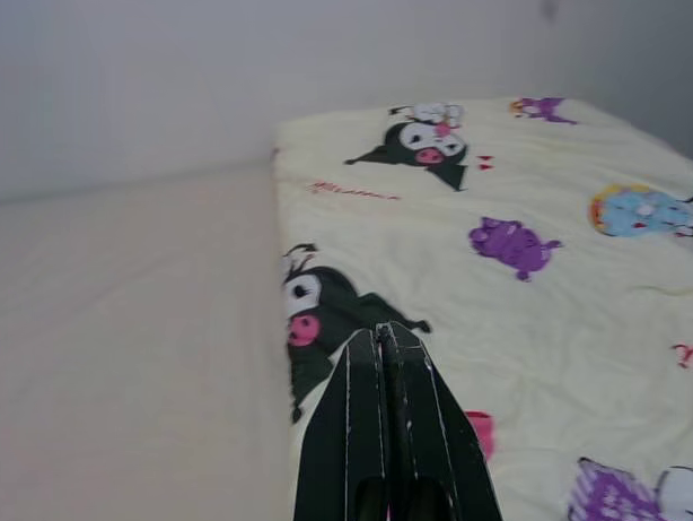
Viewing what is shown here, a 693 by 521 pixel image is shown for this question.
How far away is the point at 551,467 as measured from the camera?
39.5cm

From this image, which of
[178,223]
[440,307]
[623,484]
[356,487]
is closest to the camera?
[356,487]

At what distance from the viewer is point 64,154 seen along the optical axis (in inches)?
34.63

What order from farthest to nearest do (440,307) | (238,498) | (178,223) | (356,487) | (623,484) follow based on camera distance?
1. (178,223)
2. (440,307)
3. (238,498)
4. (623,484)
5. (356,487)

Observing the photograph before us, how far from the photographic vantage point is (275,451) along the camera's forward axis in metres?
0.470

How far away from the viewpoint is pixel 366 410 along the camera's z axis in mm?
78

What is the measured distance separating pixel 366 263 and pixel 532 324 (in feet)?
0.684

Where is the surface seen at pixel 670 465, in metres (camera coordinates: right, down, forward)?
(0.268, 0.169, 0.378)

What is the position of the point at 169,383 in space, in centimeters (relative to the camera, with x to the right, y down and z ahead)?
(-21.2, 14.7, 54.8)

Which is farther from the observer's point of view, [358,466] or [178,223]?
[178,223]

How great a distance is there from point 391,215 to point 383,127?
0.261m

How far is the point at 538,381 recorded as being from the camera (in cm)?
44.3

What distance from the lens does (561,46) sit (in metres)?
0.922

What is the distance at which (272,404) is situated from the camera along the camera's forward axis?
1.680 feet

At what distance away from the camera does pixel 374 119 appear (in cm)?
88.2

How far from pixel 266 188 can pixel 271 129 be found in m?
0.134

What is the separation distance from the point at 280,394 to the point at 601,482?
0.320 m

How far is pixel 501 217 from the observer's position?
654mm

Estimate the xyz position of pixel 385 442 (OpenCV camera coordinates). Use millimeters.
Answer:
(6, 29, 73)

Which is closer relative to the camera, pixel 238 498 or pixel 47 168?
pixel 238 498

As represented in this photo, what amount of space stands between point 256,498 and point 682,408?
1.319 ft

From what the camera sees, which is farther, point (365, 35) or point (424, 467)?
point (365, 35)

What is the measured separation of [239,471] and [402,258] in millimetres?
312
